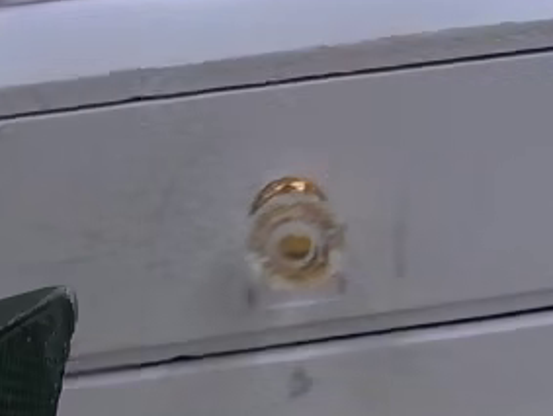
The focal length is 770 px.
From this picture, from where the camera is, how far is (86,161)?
0.14 meters

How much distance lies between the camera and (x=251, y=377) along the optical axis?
0.16 m

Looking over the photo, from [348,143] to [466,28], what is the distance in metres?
0.03

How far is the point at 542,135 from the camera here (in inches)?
5.77

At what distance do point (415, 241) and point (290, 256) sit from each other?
25 mm

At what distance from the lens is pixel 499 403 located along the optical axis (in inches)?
6.62

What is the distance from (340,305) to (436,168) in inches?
1.29

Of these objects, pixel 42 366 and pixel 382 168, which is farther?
pixel 382 168

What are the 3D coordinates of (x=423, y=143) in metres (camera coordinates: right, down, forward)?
(0.027, -0.012, 0.144)

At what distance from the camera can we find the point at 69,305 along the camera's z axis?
0.10 meters

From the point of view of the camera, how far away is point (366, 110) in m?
0.14

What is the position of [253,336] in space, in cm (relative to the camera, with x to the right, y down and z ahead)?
(-0.5, 2.6, 15.5)

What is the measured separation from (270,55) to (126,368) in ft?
0.23

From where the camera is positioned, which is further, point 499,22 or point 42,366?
point 499,22

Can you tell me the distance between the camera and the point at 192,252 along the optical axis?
0.15 meters

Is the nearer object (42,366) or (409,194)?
(42,366)

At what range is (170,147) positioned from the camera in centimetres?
13.9

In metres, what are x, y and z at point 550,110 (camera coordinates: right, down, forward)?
(0.051, -0.018, 0.145)

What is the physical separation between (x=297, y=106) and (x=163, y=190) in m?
0.03

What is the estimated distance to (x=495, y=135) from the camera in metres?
0.15

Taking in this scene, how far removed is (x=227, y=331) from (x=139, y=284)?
20 millimetres
